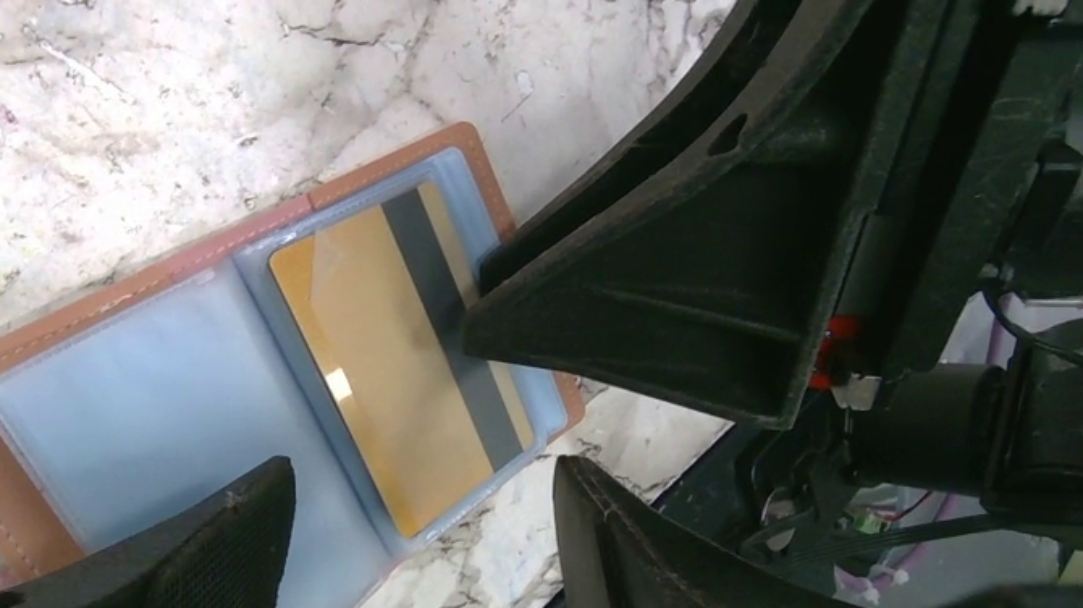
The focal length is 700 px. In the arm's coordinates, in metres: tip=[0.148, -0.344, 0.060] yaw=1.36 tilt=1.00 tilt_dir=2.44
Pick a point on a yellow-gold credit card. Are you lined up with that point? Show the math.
Yellow-gold credit card: at (372, 277)
Spot straight below the gripper: (331, 449)
Offset right in the image: about 0.011 m
Offset up in the image: about 0.044 m
Image right, in the arm's axes = (cos(yaw), sin(yaw)) = (cos(1.36), sin(1.36)) = (0.209, 0.978)
Image up, in the arm's axes = (-sin(yaw), cos(yaw)) = (-0.978, 0.209)
Move = offset right * image right + offset up * image up = 0.011 * (0.209, 0.978) + 0.044 * (-0.978, 0.209) = (-0.041, 0.020) m
Goal = tip + move = (0.148, -0.344) + (-0.041, 0.020) = (0.107, -0.324) m
Length of the move = sqrt((-0.041)^2 + 0.020^2) = 0.046 m
Lined up (within 0.02 m)? 0.046 >= 0.02, so no
